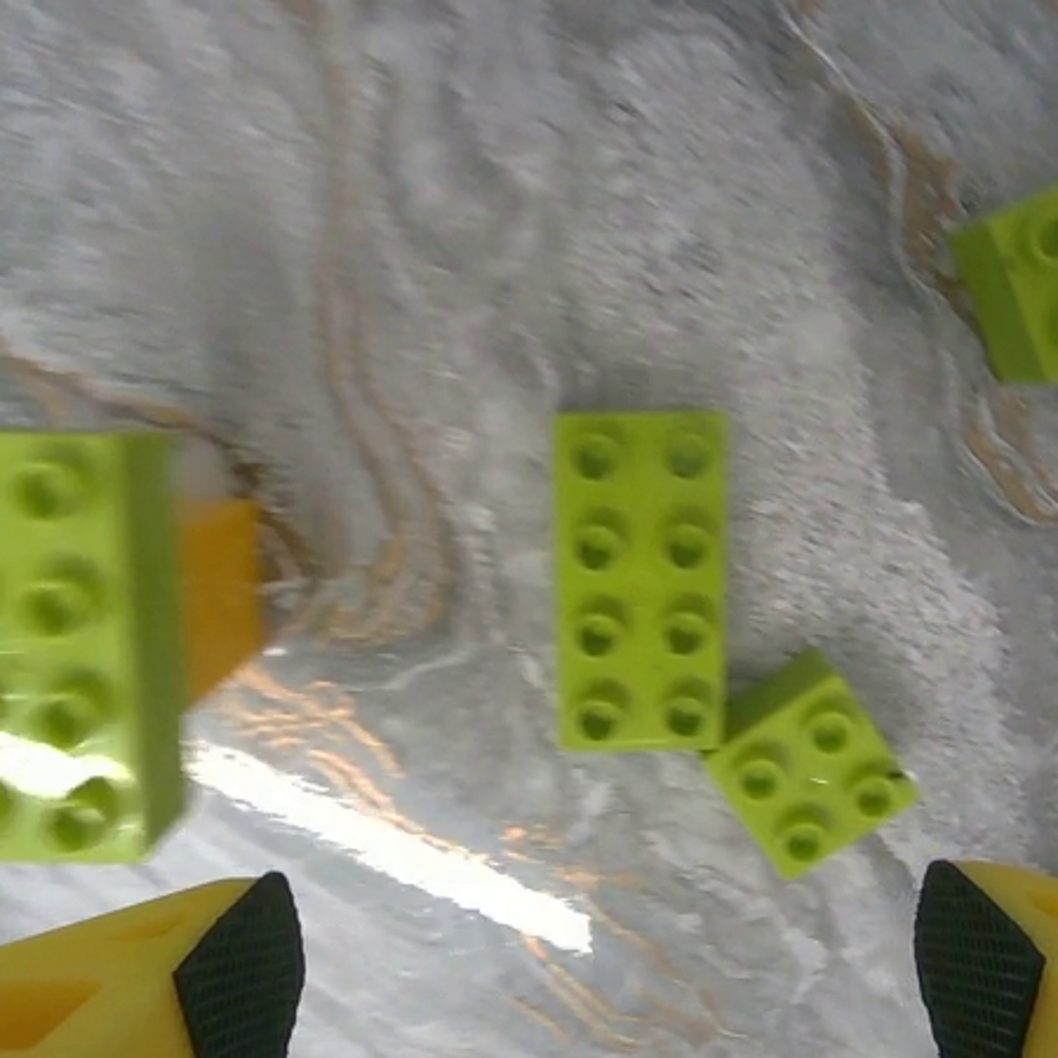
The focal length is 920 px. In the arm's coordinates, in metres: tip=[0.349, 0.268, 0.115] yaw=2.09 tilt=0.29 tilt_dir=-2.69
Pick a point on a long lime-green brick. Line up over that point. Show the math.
Long lime-green brick: pixel (640, 577)
Going straight down, the gripper lands at: (593, 692)
Error right in the picture ≈ 0.009 m
Error up in the picture ≈ 0.021 m
Picture right, in the arm's axes = (cos(yaw), sin(yaw)) = (cos(2.09), sin(2.09)) = (-0.496, 0.868)
Picture up, in the arm's axes = (-sin(yaw), cos(yaw)) = (-0.868, -0.496)
Move = error right × picture right + error up × picture up = 0.009 × (-0.496, 0.868) + 0.021 × (-0.868, -0.496) = (-0.023, -0.003) m
New position = tip + move = (0.349, 0.268) + (-0.023, -0.003) = (0.326, 0.265) m
Distance to move = √((-0.023)² + (-0.003)²) = 0.023 m
Lined up already (within 0.02 m)? 0.023 ≥ 0.02, so no
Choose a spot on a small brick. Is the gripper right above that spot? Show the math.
Small brick: pixel (809, 767)
Going straight down, the gripper lands at: (593, 692)
Error right in the picture ≈ 0.041 m
Error up in the picture ≈ -0.017 m
Picture right, in the arm's axes = (cos(yaw), sin(yaw)) = (cos(2.09), sin(2.09)) = (-0.496, 0.868)
Picture up, in the arm's axes = (-sin(yaw), cos(yaw)) = (-0.868, -0.496)
Move = error right × picture right + error up × picture up = 0.041 × (-0.496, 0.868) + (-0.017) × (-0.868, -0.496) = (-0.006, 0.044) m
New position = tip + move = (0.349, 0.268) + (-0.006, 0.044) = (0.343, 0.312) m
Distance to move = √((-0.006)² + 0.044²) = 0.044 m
Lined up (within 0.02 m)? 0.044 ≥ 0.02, so no
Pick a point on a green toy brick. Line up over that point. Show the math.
Green toy brick: pixel (41, 635)
Going straight down, the gripper lands at: (593, 692)
Error right in the picture ≈ -0.077 m
Error up in the picture ≈ 0.022 m
Picture right, in the arm's axes = (cos(yaw), sin(yaw)) = (cos(2.09), sin(2.09)) = (-0.496, 0.868)
Picture up, in the arm's axes = (-sin(yaw), cos(yaw)) = (-0.868, -0.496)
Move = error right × picture right + error up × picture up = -0.077 × (-0.496, 0.868) + 0.022 × (-0.868, -0.496) = (0.019, -0.078) m
New position = tip + move = (0.349, 0.268) + (0.019, -0.078) = (0.368, 0.190) m
Distance to move = √(0.019² + (-0.078)²) = 0.080 m
Lined up already (within 0.02 m)? 0.080 ≥ 0.02, so no
